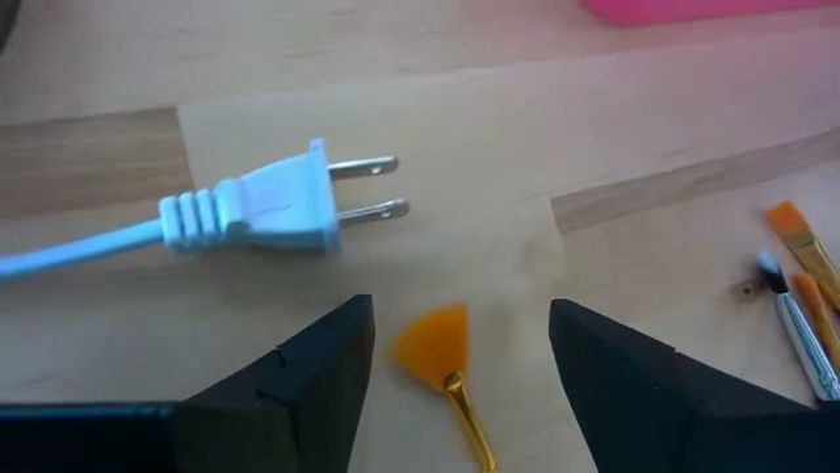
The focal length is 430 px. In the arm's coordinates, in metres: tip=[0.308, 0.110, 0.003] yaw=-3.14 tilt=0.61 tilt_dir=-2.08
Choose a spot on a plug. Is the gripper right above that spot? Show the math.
Plug: at (284, 209)
Where the gripper would land: (463, 314)
Offset right in the picture ~ -0.045 m
Offset up in the picture ~ 0.020 m
Picture right, in the arm's axes = (cos(yaw), sin(yaw)) = (cos(-3.14), sin(-3.14)) = (-1.000, -0.002)
Picture up, in the arm's axes = (-sin(yaw), cos(yaw)) = (0.002, -1.000)
Move = offset right * picture right + offset up * picture up = -0.045 * (-1.000, -0.002) + 0.020 * (0.002, -1.000) = (0.045, -0.020) m
Goal = tip + move = (0.308, 0.110) + (0.045, -0.020) = (0.353, 0.090) m
Distance to move = sqrt(0.045**2 + (-0.020)**2) = 0.049 m
Lined up (within 0.02 m)? 0.049 >= 0.02, so no
